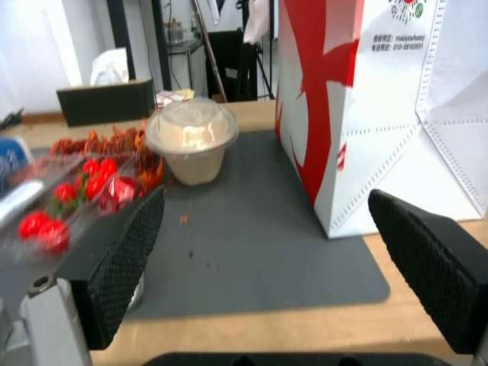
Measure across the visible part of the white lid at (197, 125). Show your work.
Actual size ≈ 14.1 cm
Endpoints: (145, 134), (235, 119)
Size in pixels = √((235 − 145)² + (134 − 119)²) = 91 px
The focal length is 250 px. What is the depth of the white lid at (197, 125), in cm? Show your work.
Depth = focal length × actual size / size in pixels = 250 × 14.1 / 91 = 38.7 cm
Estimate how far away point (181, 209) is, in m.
0.353
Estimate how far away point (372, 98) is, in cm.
23.3
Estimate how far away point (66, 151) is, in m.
0.474
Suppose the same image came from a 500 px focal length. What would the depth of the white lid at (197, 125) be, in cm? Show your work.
Depth = focal length × actual size / size in pixels = 500 × 14.1 / 91 = 77.5 cm
